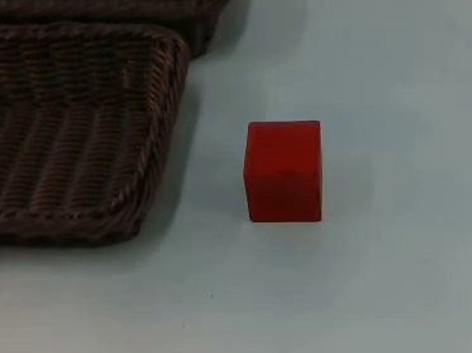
**Question:** I'm curious how wide the red cube @ (285, 171) is. Measure in inches.
**Answer:** I'd put it at 1.9 inches.

**Question:** What depth does the camera see the red cube @ (285, 171) at in inches?
**Answer:** Roughly 19.0 inches.

